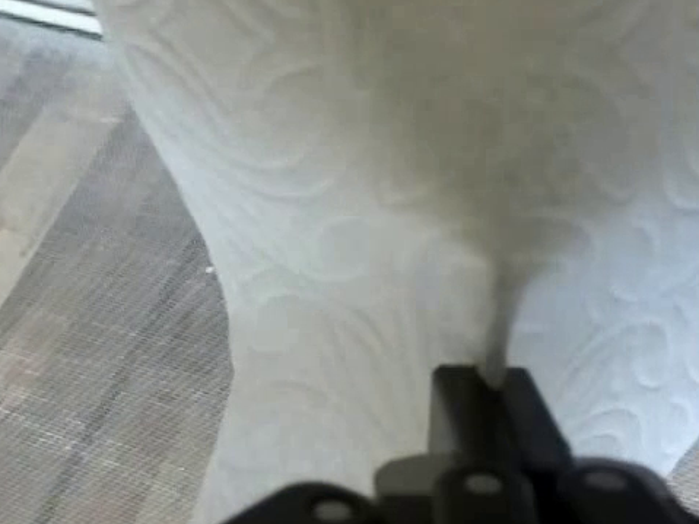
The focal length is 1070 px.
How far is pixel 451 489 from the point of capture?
12.7 centimetres

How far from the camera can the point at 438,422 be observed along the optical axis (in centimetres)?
15.5

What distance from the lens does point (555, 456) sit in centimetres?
13.8

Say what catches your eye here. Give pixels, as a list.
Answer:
- white napkin (276, 73)

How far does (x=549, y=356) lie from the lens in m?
0.178

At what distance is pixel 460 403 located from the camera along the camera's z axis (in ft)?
0.504
